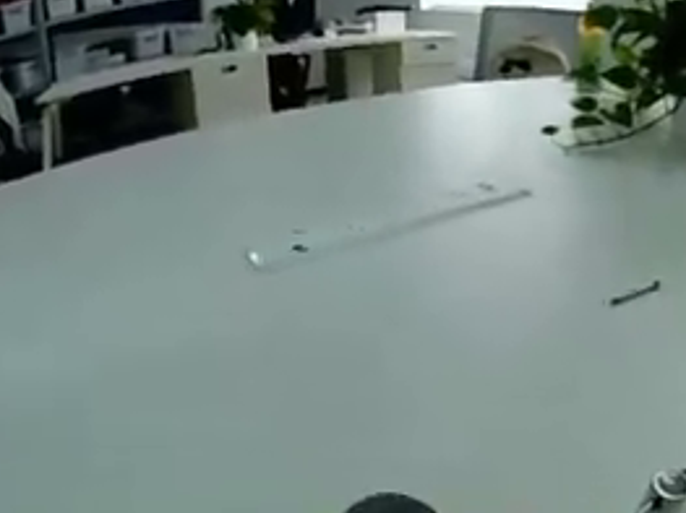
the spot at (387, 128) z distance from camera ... 84 cm.
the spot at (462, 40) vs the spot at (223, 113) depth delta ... 94 cm.
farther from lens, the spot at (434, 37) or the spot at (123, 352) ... The spot at (434, 37).
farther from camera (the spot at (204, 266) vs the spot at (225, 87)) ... The spot at (225, 87).
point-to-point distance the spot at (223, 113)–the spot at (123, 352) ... 257 cm.
